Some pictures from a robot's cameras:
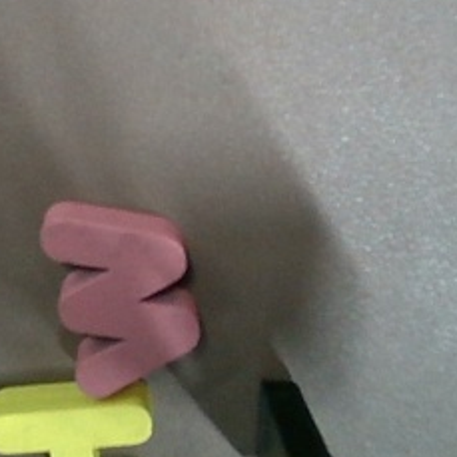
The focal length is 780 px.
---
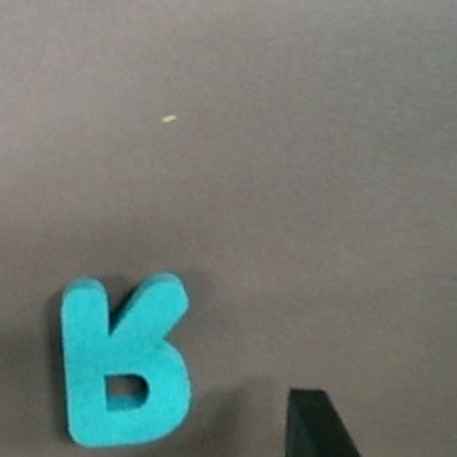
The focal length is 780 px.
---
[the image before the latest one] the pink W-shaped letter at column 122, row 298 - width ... 23 millimeters
